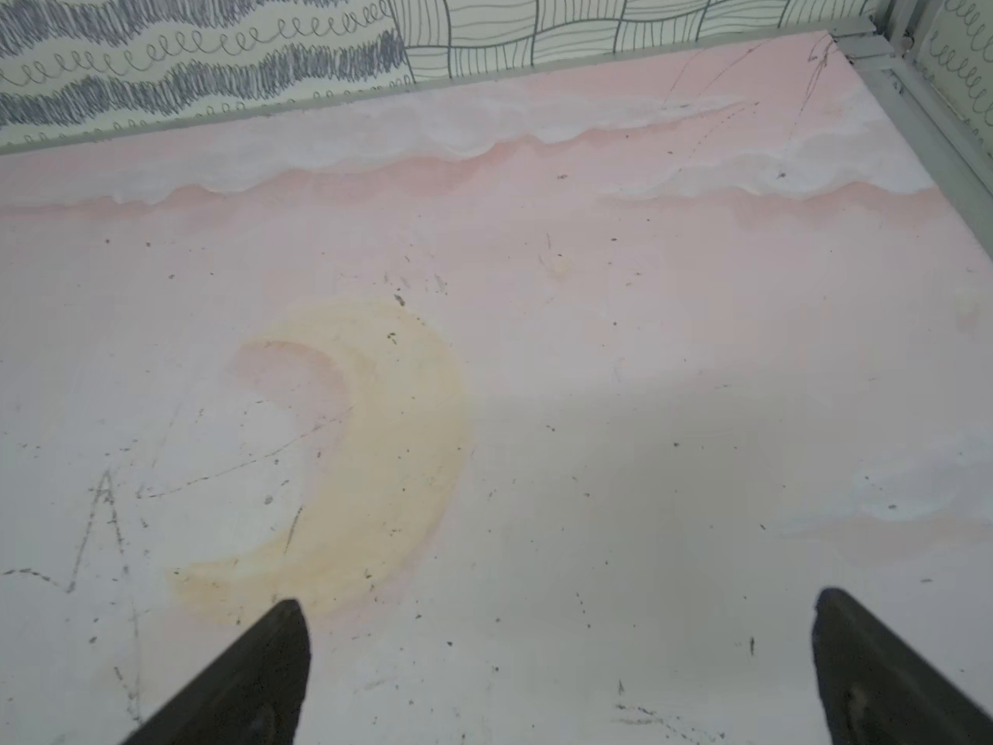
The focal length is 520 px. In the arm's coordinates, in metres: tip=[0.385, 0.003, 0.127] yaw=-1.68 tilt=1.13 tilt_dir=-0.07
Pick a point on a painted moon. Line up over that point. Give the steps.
Painted moon: pixel (380, 452)
Going straight down, the gripper lands at: (580, 692)
Gap right in the picture ≈ -0.090 m
Gap up in the picture ≈ 0.086 m
Picture right, in the arm's axes = (cos(yaw), sin(yaw)) = (cos(-1.68), sin(-1.68)) = (-0.109, -0.994)
Picture up, in the arm's axes = (-sin(yaw), cos(yaw)) = (0.994, -0.109)
Move = gap right × picture right + gap up × picture up = -0.090 × (-0.109, -0.994) + 0.086 × (0.994, -0.109) = (0.095, 0.080) m
Goal = tip + move = (0.385, 0.003) + (0.095, 0.080) = (0.480, 0.083) m
Length of the move = √(0.095² + 0.080²) = 0.124 m
Already lined up (within 0.02 m)? 0.124 ≥ 0.02, so no
